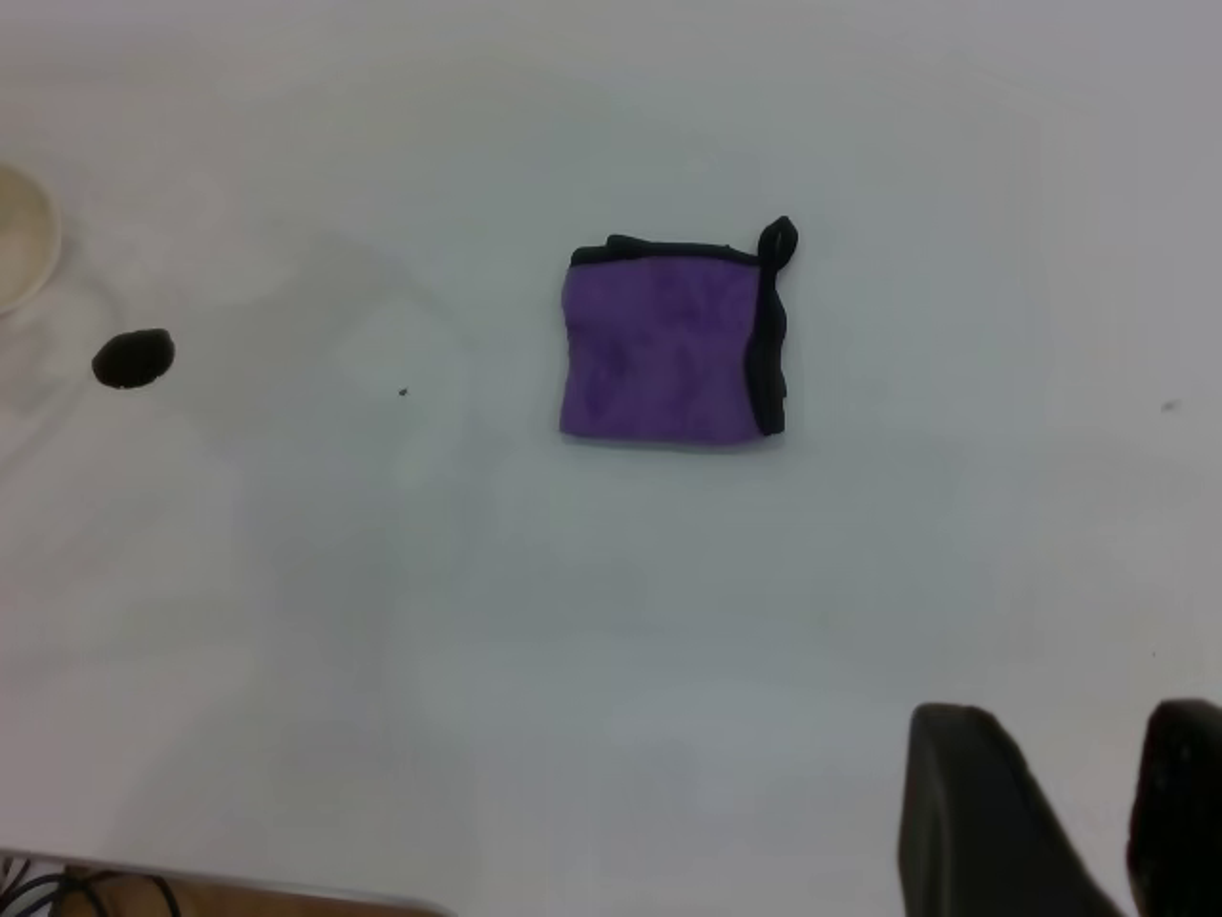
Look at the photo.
Not the length, the width: how wide is the stain seen at <134, 358>? A rough figure will do. Spell it out.
=> Four centimetres
